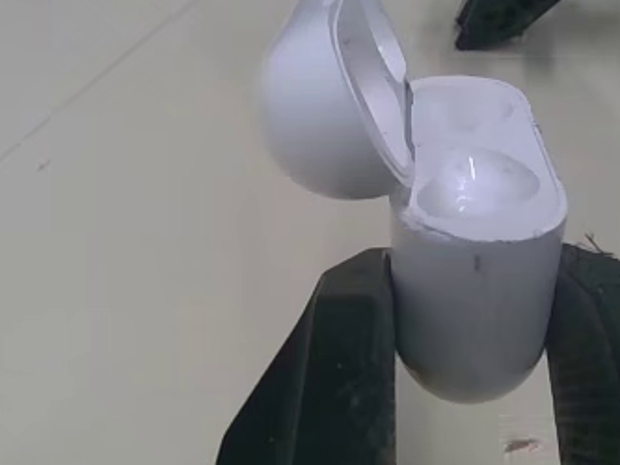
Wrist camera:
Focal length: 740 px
The spot at (362, 110) is how far from the camera? Reply in plain English. -> The camera is 3.1in from the spot at (362, 110).
If you measured straight from the spot at (330, 66) to the spot at (276, 397) with a ruler, what would you get? Reply in plain English. -> About 1.3in apart.
distance camera the spot at (2, 168)
Reply in plain English. -> Approximately 12.7in.
Give the depth of the spot at (276, 397) relative to the camera. Reply in plain English. -> The spot at (276, 397) sits about 2.8in away.
Tell me the distance from the camera to the spot at (330, 66). Reply in plain English. -> Roughly 3.0in.
Is distance camera to the spot at (330, 58) smaller than 2in? -> nope
